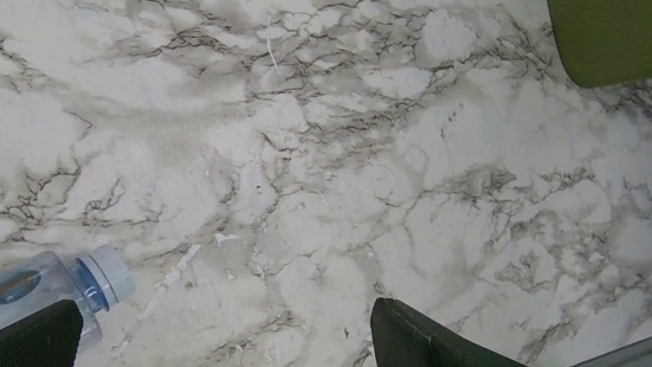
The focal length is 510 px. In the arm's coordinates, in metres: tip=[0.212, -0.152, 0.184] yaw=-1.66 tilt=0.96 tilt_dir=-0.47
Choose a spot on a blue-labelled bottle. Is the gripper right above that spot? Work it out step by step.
Blue-labelled bottle: at (92, 281)
Going straight down, the gripper lands at: (112, 278)
Gap right in the image: about -0.010 m
Gap up in the image: about -0.001 m
Image right, in the arm's axes = (cos(yaw), sin(yaw)) = (cos(-1.66), sin(-1.66)) = (-0.089, -0.996)
Image up, in the arm's axes = (-sin(yaw), cos(yaw)) = (0.996, -0.089)
Move = gap right * image right + gap up * image up = -0.010 * (-0.089, -0.996) + (-0.001) * (0.996, -0.089) = (0.000, 0.010) m
New position = tip + move = (0.212, -0.152) + (0.000, 0.010) = (0.212, -0.142) m
Length of the move = sqrt(0.000^2 + 0.010^2) = 0.010 m
Lined up (within 0.02 m)? 0.010 < 0.02, so yes
